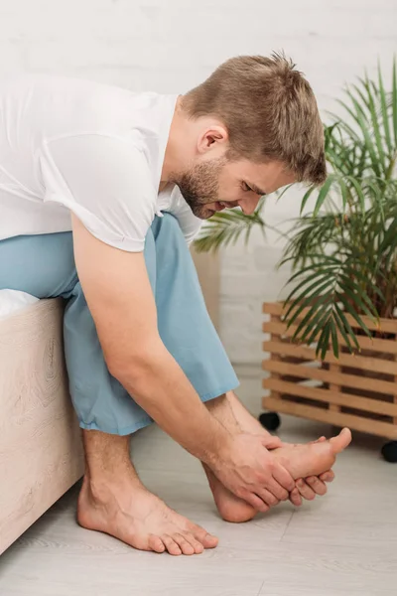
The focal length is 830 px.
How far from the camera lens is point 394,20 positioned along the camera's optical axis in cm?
272

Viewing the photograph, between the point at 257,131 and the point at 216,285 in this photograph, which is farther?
the point at 216,285

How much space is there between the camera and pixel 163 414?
143 centimetres

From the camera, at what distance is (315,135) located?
4.70ft

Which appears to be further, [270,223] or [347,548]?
[270,223]

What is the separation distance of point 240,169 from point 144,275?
0.27m

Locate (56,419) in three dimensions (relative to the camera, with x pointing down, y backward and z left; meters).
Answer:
(0.22, -1.50, 0.26)

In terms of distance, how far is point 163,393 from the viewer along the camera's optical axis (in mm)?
1399

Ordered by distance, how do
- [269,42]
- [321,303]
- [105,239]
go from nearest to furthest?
[105,239] < [321,303] < [269,42]

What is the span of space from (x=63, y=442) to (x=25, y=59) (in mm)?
1792

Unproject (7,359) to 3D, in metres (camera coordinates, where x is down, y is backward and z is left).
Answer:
(0.09, -1.27, 0.29)

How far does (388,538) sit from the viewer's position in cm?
152

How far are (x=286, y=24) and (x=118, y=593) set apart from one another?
2049mm

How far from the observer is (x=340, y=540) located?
150cm

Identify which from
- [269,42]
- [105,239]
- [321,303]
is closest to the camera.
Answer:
[105,239]

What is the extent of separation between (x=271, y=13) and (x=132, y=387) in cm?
178

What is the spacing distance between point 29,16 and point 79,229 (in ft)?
6.05

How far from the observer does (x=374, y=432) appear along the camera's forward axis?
1.98 metres

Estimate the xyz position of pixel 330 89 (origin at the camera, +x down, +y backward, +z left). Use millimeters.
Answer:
(-693, -2783, -442)

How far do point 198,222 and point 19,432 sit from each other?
60 centimetres

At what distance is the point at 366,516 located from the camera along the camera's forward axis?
64.2 inches

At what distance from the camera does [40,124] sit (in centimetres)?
138
